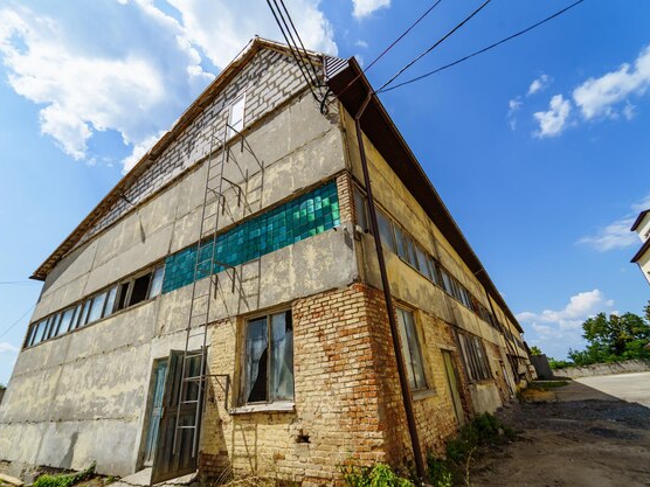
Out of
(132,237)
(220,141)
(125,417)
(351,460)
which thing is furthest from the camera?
(132,237)

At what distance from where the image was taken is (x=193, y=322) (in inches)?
267

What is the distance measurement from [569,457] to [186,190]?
37.3ft

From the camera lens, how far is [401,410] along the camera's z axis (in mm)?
4538

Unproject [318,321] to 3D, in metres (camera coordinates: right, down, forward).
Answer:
(-0.10, 1.31, 4.92)

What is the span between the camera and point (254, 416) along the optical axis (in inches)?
201

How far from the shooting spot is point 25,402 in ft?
36.0

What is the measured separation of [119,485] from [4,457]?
8.95m

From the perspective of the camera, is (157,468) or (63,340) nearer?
(157,468)

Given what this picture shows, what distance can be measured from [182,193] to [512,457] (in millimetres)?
10810

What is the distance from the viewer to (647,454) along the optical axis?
509 centimetres

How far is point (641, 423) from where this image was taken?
7331mm

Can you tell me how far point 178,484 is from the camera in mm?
5062

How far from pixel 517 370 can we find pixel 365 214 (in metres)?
20.6

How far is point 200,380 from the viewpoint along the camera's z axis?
221 inches

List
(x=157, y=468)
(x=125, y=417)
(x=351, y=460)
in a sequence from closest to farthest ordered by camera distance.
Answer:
(x=351, y=460)
(x=157, y=468)
(x=125, y=417)

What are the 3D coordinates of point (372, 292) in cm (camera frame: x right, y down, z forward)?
(81, 83, 493)

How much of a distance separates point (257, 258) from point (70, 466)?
7669mm

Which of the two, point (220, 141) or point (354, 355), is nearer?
point (354, 355)

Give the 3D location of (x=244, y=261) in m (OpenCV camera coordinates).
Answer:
(-1.75, 0.38, 6.52)

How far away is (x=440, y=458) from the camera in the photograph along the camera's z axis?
5.06 m

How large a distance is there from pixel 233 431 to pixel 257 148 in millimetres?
6301

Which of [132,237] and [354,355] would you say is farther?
[132,237]
